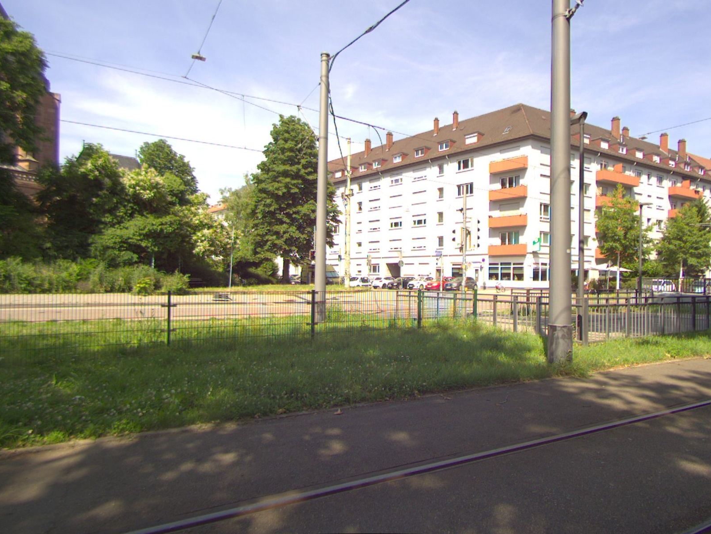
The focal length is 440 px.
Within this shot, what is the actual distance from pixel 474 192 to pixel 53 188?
39378mm

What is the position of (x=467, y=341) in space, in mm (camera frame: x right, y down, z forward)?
(2122, 1355, 8171)

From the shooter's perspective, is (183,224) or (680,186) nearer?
(183,224)

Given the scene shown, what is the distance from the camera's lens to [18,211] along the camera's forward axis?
3120 cm

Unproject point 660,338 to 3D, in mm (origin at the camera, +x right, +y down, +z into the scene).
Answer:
(6325, 1427, 8838)

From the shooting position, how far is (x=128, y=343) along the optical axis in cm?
805

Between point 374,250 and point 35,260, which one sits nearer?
point 35,260

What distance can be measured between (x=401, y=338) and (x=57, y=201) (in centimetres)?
3471

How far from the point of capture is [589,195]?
49.7m

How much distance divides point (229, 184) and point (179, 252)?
25.7 meters

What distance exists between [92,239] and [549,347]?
3117 cm

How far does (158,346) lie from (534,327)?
293 inches

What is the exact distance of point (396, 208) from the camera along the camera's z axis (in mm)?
58772

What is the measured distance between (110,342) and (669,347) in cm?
1009

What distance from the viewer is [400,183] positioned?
5814 centimetres

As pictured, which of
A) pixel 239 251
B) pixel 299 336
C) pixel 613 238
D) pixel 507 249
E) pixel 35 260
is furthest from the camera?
pixel 507 249

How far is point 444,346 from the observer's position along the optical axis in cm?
788

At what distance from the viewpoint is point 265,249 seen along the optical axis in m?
41.2

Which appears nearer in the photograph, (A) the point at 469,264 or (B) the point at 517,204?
(B) the point at 517,204

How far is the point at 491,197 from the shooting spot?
47567 mm

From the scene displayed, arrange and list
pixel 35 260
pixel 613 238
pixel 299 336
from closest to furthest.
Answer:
1. pixel 299 336
2. pixel 35 260
3. pixel 613 238

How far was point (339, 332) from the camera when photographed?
357 inches

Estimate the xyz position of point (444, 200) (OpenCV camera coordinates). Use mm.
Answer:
(10732, -7688, 52671)
